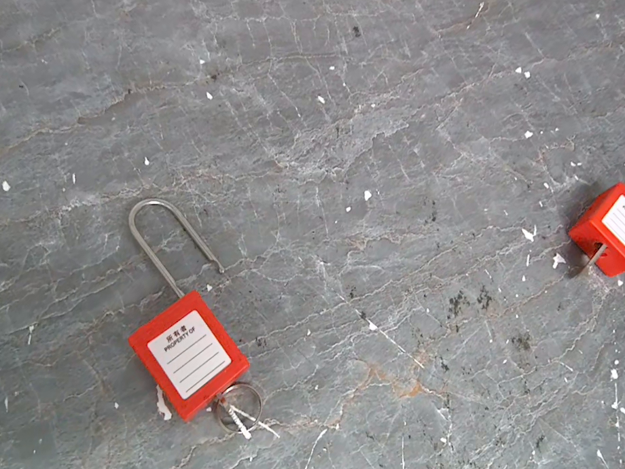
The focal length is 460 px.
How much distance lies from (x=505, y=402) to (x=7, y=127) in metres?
0.314

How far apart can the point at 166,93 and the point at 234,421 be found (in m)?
0.185

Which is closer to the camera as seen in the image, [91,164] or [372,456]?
[372,456]

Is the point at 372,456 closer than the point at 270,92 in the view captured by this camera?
Yes

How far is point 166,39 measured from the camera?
29.9cm

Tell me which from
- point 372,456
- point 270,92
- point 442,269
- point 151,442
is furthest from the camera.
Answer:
point 270,92

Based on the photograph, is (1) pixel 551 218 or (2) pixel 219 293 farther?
(1) pixel 551 218

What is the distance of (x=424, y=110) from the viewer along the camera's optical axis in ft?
1.069

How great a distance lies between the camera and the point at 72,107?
10.50 inches

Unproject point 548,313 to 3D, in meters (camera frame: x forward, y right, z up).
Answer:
(0.287, 0.147, -0.047)

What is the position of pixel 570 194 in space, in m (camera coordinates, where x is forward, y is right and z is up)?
(0.328, 0.180, 0.025)

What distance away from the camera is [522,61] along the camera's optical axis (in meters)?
0.367

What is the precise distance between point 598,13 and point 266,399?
41.0 cm

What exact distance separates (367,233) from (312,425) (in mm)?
110

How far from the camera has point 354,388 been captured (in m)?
0.242

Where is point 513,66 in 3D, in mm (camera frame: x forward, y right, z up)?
(363, 151, 117)

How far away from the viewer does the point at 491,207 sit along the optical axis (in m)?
0.308

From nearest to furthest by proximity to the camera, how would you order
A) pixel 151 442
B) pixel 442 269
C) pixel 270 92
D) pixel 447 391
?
pixel 151 442 → pixel 447 391 → pixel 442 269 → pixel 270 92

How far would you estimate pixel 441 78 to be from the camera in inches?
13.41

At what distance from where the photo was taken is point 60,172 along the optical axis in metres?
0.250

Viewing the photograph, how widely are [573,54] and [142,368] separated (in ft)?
1.274

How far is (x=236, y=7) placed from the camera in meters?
0.322

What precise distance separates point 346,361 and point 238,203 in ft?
0.342
